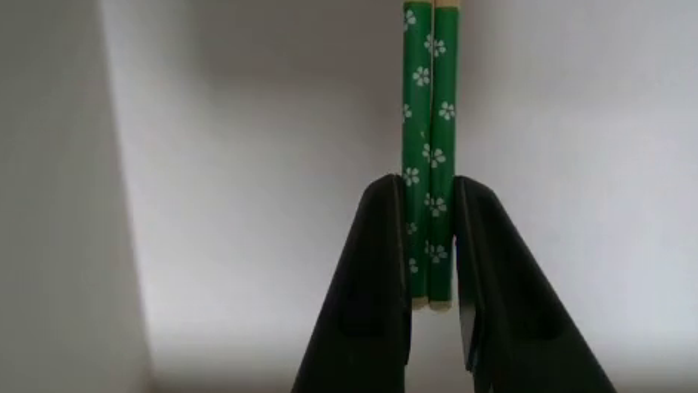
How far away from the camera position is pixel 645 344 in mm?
193

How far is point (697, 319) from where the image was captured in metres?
0.19

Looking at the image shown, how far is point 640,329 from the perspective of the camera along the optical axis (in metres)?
0.19

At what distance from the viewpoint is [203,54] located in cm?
16.5

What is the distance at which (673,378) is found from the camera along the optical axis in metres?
0.20

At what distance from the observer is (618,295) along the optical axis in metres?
0.19

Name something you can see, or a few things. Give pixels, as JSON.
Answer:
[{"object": "pale drawer floor", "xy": [661, 160]}]

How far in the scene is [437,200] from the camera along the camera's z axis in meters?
0.12

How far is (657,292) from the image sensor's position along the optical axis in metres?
0.18
